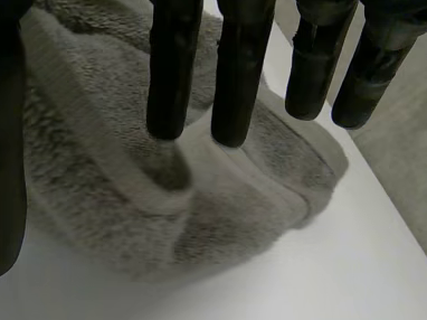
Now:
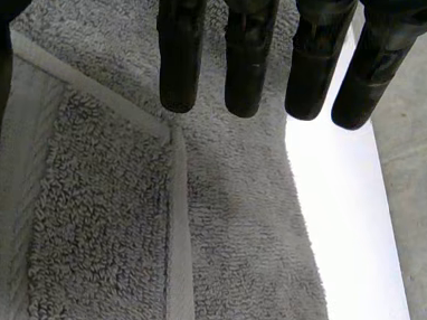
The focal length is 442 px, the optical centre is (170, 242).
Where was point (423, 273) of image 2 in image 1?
[426, 221]
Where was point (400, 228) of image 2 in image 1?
[392, 190]
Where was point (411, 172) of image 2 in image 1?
[383, 139]
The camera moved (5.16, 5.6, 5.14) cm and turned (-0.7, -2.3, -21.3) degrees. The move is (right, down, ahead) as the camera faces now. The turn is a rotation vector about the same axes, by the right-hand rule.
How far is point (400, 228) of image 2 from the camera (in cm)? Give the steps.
In image 1: (392, 190)
Lens distortion: small
Corrected for the turn = (392, 190) rotated by (0.7, 2.3, 21.3) degrees = (419, 273)
Shift in y = 273 - 228 = 45 px
Pixels from centre = 273 - 242 = 31 px
Depth = (focal length * move down - pixels from centre * move ahead) / shift = (442 * 5.6 - 31 * 5.14) / 45 = (2475.2 - 159.34) / 45 = 2315.86 / 45 = 51.5 cm
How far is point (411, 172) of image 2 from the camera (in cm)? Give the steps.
In image 1: (383, 139)
Lens distortion: small
Corrected for the turn = (383, 139) rotated by (0.7, 2.3, 21.3) degrees = (430, 221)
Shift in y = 221 - 172 = 49 px
Pixels from centre = 221 - 242 = -21 px
Depth = (focal length * move down - pixels from centre * move ahead) / shift = (442 * 5.6 - (-21) * 5.14) / 49 = (2475.2 - (-107.94)) / 49 = 2583.14 / 49 = 52.7 cm
